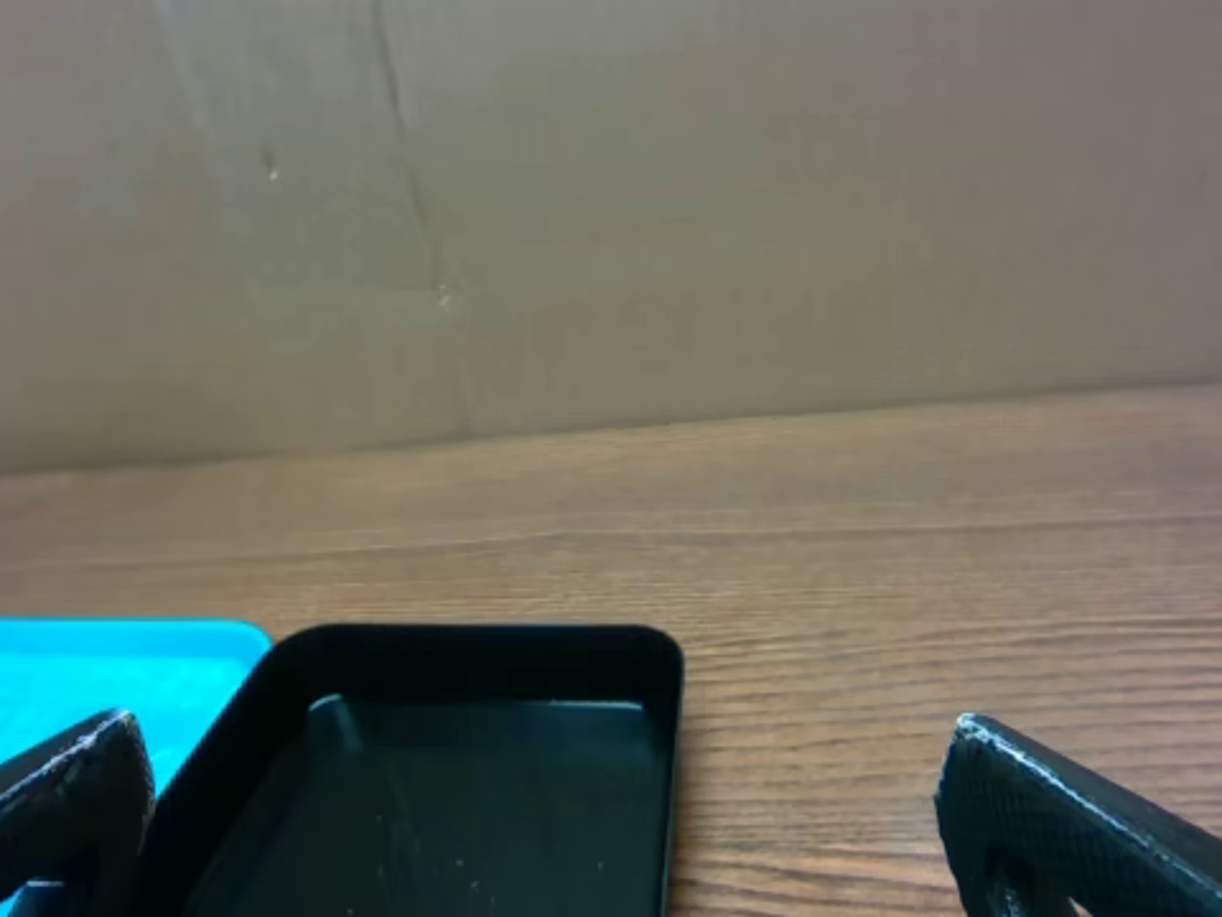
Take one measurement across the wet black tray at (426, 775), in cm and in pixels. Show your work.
Real size ≈ 18.8 cm
Edge pixels: (182, 771), (673, 771)
Size in the image = 673 − 182 = 491 px
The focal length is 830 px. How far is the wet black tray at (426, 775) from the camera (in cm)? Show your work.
Distance from the camera = focal length × real size / size in the image = 830 × 18.8 / 491 = 31.8 cm
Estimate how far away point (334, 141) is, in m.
0.563
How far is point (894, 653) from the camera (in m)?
0.367
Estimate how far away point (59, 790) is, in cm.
7.8
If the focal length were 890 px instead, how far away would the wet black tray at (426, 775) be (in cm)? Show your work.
Distance from the camera = focal length × real size / size in the image = 890 × 18.8 / 491 = 34.1 cm
